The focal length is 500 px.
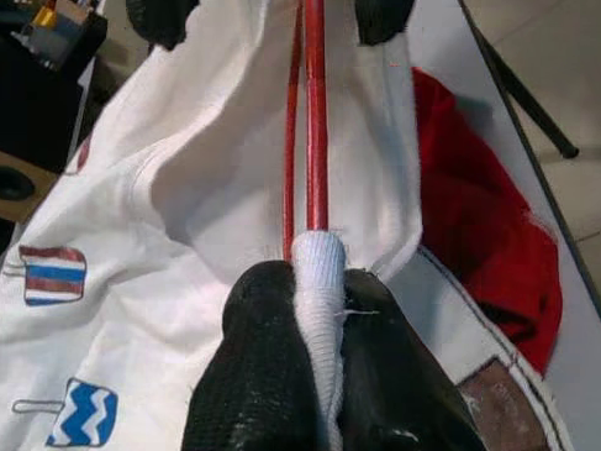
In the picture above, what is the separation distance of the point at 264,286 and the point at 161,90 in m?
0.156

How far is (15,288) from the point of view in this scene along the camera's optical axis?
26.6 cm

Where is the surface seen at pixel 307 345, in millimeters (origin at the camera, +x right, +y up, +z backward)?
(1, -16, -67)

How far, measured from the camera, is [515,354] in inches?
8.65

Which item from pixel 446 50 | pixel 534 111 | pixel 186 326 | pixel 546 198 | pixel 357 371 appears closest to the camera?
pixel 357 371

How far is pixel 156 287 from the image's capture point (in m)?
0.239

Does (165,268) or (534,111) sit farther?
(534,111)

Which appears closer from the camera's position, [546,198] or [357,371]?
[357,371]

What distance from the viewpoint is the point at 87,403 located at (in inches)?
9.49

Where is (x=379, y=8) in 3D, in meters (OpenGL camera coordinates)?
(0.016, 0.045, -0.106)

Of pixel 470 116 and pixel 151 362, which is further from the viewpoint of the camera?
pixel 470 116

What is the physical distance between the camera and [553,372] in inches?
9.81

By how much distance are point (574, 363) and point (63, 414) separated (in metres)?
0.256

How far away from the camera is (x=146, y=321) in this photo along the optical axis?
23.6 centimetres

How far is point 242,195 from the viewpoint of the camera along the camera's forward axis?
0.696 ft

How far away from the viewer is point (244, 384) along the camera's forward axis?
0.059 m

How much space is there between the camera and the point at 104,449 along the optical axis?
23.1 centimetres

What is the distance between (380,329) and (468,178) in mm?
246

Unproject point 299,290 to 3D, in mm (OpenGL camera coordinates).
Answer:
(0, -10, -75)

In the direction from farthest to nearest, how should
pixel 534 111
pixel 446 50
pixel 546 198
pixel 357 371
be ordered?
pixel 534 111 → pixel 446 50 → pixel 546 198 → pixel 357 371

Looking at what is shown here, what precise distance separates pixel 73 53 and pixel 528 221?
1136mm

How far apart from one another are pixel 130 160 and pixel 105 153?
0.021 metres

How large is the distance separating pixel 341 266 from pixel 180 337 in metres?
0.166
